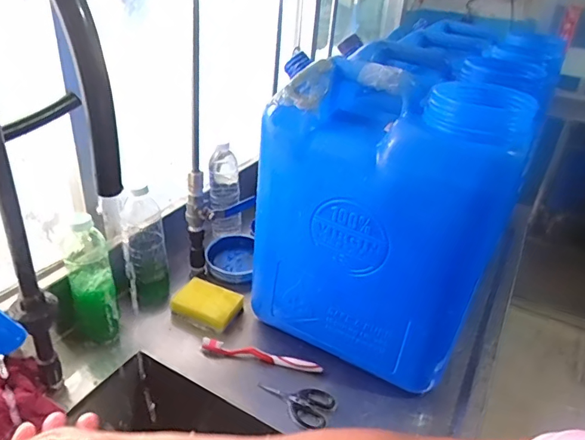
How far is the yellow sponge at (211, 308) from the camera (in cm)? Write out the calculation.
Edge pixels: (175, 292), (235, 316)
Actual size across the view ≈ 10.9 cm
Size in pixels = √((235 − 175)² + (316 − 292)²) = 65 px
Focal length ≈ 460 px
Depth = focal length × actual size ÷ size in pixels = 460 × 10.9 ÷ 65 = 77.1 cm
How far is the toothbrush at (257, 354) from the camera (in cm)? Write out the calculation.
Edge pixels: (201, 344), (323, 370)
Actual size across the view ≈ 19.1 cm
Size in pixels = √((323 − 201)² + (370 − 344)²) = 125 px
Depth = focal length × actual size ÷ size in pixels = 460 × 19.1 ÷ 125 = 70.3 cm
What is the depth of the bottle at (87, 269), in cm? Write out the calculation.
Edge pixels: (77, 213), (103, 343)
Actual size across the view ≈ 19.7 cm
Size in pixels = √((103 − 77)² + (343 − 213)²) = 133 px
Depth = focal length × actual size ÷ size in pixels = 460 × 19.7 ÷ 133 = 68.1 cm
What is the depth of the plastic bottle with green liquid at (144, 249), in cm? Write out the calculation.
Edge pixels: (135, 188), (152, 307)
Actual size across the view ≈ 19.9 cm
Size in pixels = √((152 − 135)² + (307 − 188)²) = 120 px
Depth = focal length × actual size ÷ size in pixels = 460 × 19.9 ÷ 120 = 76.3 cm
